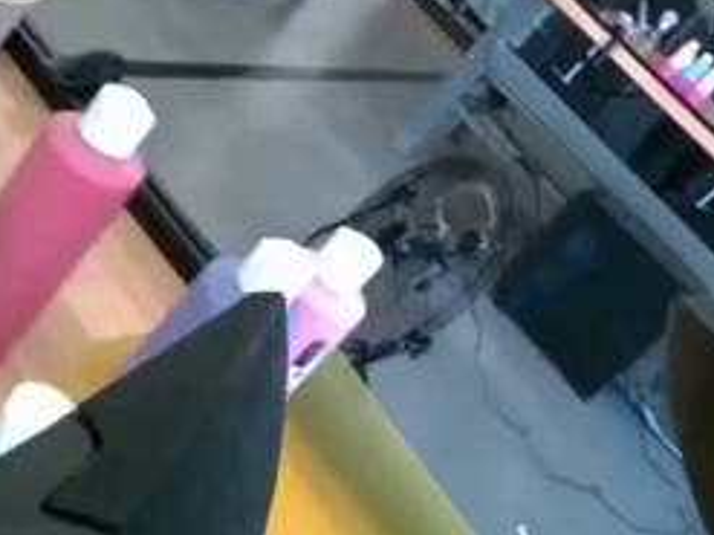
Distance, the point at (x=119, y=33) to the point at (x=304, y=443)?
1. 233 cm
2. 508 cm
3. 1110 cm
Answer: 1.
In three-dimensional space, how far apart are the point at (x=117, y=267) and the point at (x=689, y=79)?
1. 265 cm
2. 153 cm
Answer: 1.
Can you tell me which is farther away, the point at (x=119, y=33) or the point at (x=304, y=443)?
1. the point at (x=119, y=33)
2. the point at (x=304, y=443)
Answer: 1.
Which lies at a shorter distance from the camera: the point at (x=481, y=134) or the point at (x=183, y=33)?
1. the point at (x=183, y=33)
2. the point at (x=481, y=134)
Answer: 1.
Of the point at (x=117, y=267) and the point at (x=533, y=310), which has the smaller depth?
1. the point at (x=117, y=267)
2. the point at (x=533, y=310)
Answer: 1.
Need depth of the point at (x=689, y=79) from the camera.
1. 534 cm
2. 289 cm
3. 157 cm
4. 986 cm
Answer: 2.
